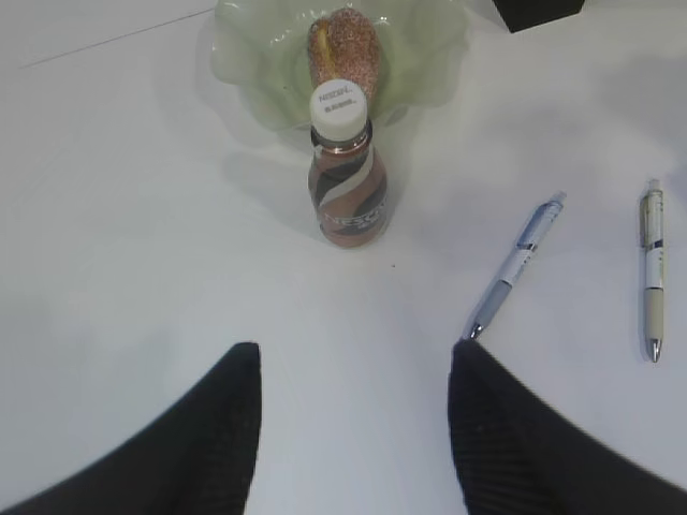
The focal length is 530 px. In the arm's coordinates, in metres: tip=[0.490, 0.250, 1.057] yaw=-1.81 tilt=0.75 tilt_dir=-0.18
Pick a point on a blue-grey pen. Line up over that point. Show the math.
Blue-grey pen: at (547, 211)
Where the gripper would land: (369, 430)
Offset right in the image ~ 0.146 m
Offset up in the image ~ 0.167 m
Image right, in the arm's axes = (cos(yaw), sin(yaw)) = (cos(-1.81), sin(-1.81)) = (-0.237, -0.972)
Image up, in the arm's axes = (-sin(yaw), cos(yaw)) = (0.972, -0.237)
Move = offset right * image right + offset up * image up = 0.146 * (-0.237, -0.972) + 0.167 * (0.972, -0.237) = (0.128, -0.181) m
Target = tip + move = (0.490, 0.250) + (0.128, -0.181) = (0.618, 0.069) m
Length of the move = sqrt(0.128**2 + (-0.181)**2) = 0.222 m
Lined up before moving (within 0.02 m)? 0.222 >= 0.02, so no
